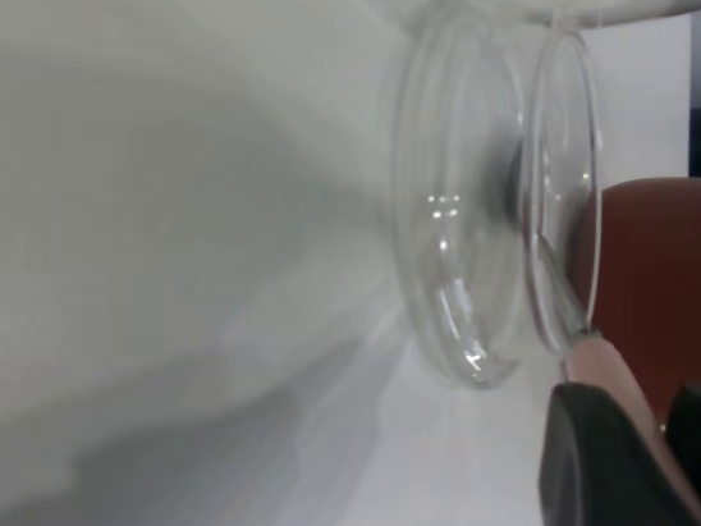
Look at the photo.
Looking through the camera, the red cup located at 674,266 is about 0.265 m away.
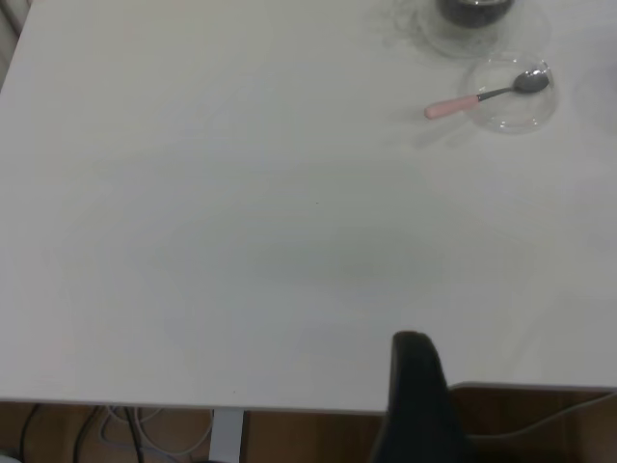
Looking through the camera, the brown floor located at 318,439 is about 1.301 m away.
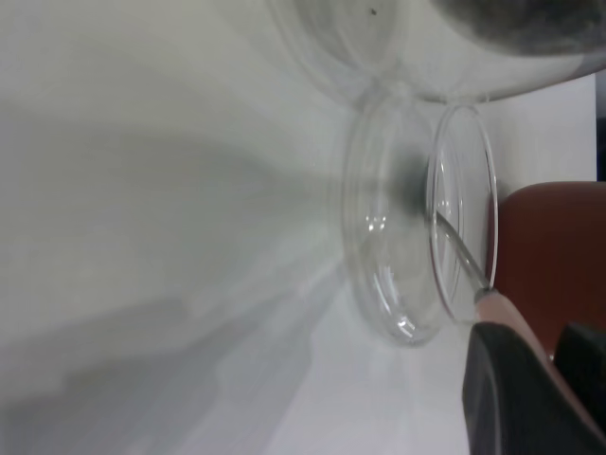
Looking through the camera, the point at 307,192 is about 0.158 m away.
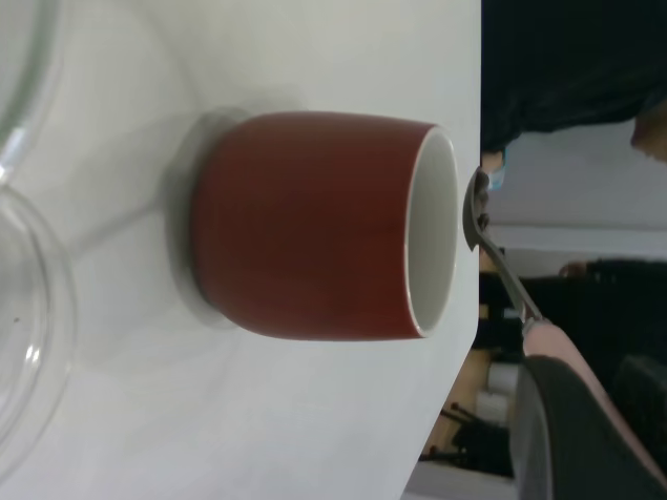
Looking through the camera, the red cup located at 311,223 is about 0.217 m away.
